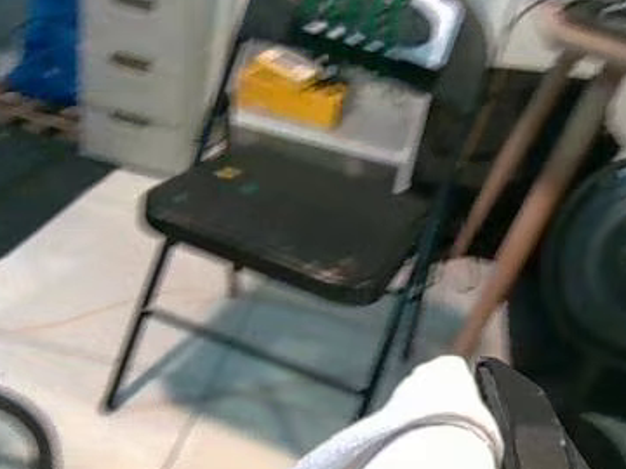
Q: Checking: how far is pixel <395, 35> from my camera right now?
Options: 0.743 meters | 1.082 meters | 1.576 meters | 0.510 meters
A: 1.082 meters
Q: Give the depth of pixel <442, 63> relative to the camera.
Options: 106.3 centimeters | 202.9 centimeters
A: 106.3 centimeters
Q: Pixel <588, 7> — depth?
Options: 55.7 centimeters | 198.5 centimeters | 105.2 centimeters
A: 105.2 centimeters
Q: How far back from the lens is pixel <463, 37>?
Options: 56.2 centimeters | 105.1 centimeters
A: 105.1 centimeters
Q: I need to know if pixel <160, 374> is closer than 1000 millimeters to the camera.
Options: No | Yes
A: No
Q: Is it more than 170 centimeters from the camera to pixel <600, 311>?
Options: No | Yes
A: No
